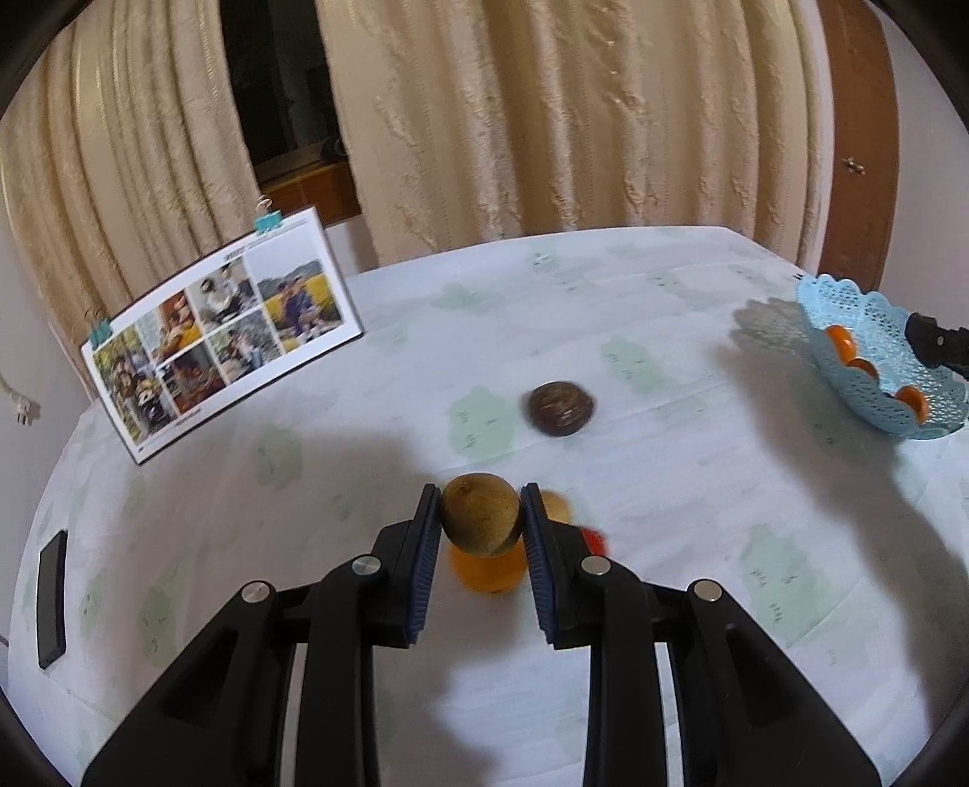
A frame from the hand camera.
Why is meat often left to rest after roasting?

Resting helps the meat hold on to its juices when it is cut.

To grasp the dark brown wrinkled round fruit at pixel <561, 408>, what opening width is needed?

42mm.

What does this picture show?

A black gripper holds a round brown item above a pale cloth-covered surface, with a photo card, a dark wrinkled item, a basket of orange items and curtains around it.

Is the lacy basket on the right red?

No, the lacy basket is light blue.

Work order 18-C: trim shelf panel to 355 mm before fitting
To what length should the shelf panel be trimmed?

The shelf panel should be trimmed to 355 mm.

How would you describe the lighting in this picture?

Indoor and dim, with soft shadows

